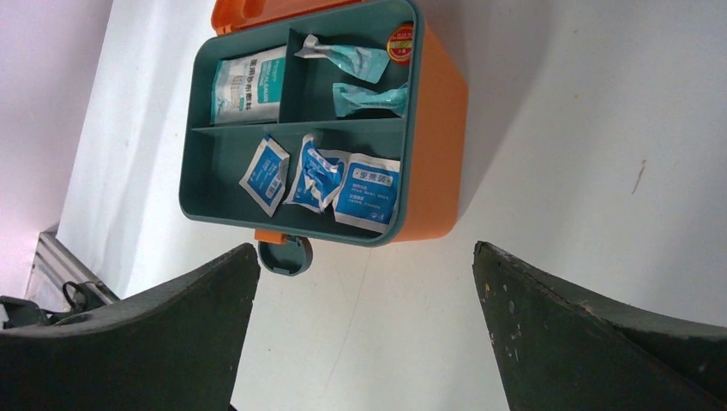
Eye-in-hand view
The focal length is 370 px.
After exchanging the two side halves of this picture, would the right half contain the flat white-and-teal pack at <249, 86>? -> yes
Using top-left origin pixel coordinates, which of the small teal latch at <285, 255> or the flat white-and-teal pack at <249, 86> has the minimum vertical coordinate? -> the flat white-and-teal pack
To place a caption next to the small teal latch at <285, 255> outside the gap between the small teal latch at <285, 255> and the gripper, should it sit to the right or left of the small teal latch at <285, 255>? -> left
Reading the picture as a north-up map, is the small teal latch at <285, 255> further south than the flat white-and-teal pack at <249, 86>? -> yes
